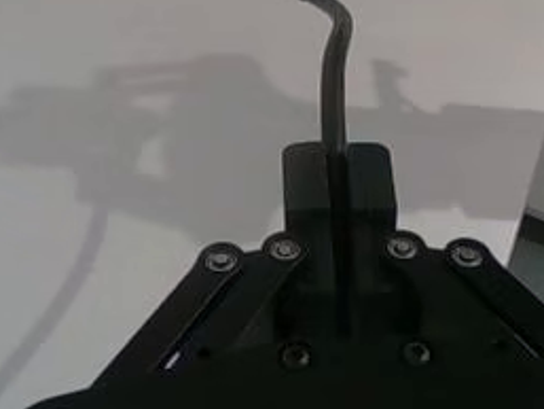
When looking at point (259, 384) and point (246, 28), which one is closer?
point (259, 384)

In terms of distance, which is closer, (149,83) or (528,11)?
(149,83)

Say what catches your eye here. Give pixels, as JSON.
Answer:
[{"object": "cord", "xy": [333, 51]}]

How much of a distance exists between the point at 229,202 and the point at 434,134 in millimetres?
100

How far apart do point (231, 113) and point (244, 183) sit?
0.123 feet

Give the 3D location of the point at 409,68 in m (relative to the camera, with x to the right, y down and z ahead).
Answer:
(0.065, -0.064, 0.387)

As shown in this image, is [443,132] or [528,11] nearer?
[443,132]

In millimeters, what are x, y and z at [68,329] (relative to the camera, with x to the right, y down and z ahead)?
(-66, 40, 282)

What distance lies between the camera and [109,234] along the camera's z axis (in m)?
0.307

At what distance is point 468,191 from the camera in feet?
1.124

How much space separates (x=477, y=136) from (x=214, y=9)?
0.448 feet

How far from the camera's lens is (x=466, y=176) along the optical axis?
1.144ft

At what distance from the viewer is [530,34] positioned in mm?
416

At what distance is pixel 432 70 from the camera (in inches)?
15.30

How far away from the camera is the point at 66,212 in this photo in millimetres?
310

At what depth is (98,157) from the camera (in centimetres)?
32.7

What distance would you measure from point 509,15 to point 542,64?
0.038 metres

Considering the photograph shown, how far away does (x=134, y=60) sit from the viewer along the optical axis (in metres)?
0.363
